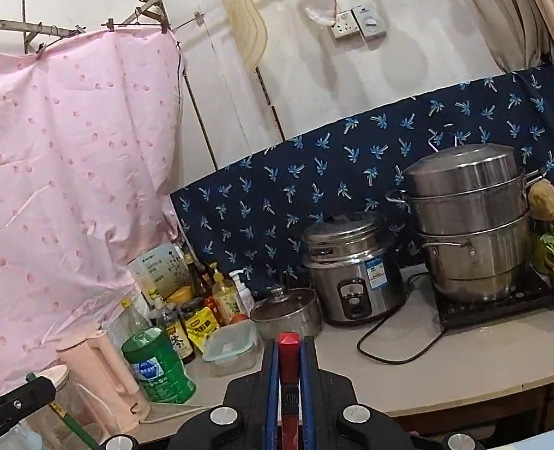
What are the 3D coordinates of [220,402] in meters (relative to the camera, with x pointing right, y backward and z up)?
(-0.134, -0.695, -0.405)

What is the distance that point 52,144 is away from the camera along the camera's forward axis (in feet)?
2.67

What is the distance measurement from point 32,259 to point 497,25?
4.887ft

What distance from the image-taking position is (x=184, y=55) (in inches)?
47.42

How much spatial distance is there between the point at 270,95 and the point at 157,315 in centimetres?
82.3

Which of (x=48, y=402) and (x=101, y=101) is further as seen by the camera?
(x=101, y=101)

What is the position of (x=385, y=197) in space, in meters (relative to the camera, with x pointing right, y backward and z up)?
(0.331, -1.000, 0.088)

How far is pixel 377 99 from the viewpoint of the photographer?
1.04 metres

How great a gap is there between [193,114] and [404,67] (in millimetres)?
792

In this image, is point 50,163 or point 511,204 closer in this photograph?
point 511,204

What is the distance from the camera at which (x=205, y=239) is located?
125.7 cm

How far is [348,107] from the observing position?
1.08 m

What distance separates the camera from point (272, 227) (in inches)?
46.01

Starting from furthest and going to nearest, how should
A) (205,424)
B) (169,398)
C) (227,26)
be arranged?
(227,26), (169,398), (205,424)

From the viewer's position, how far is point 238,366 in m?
0.80

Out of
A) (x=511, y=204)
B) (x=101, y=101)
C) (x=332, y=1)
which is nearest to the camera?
(x=511, y=204)

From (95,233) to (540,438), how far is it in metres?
1.16

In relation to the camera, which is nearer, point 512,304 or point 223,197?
point 512,304

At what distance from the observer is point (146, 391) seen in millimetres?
719

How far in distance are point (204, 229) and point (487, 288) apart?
96.9 cm

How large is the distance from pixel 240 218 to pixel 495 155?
0.85 m

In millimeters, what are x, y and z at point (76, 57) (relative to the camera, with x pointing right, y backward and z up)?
(-661, -880, 576)

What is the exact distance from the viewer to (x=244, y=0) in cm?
87.1
